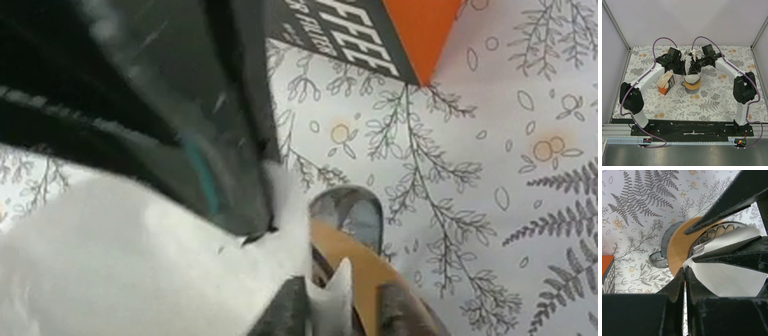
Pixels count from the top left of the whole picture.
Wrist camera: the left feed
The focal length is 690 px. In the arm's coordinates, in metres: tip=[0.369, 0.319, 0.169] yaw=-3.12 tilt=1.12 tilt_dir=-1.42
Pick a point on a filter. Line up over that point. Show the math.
Filter: at (95, 302)
Going straight down, the gripper lands at: (340, 297)
Offset right in the picture ≈ -0.062 m
Offset up in the picture ≈ 0.001 m
Picture right, in the arm's axes = (cos(yaw), sin(yaw)) = (cos(-3.12), sin(-3.12)) = (-1.000, -0.022)
Picture up, in the arm's axes = (-sin(yaw), cos(yaw)) = (0.022, -1.000)
Move = offset right × picture right + offset up × picture up = -0.062 × (-1.000, -0.022) + 0.001 × (0.022, -1.000) = (0.062, 0.000) m
New position = tip + move = (0.369, 0.319) + (0.062, 0.000) = (0.431, 0.319) m
Length of the move = √(0.062² + 0.000²) = 0.062 m
Lined up already (within 0.02 m)? 0.062 ≥ 0.02, so no
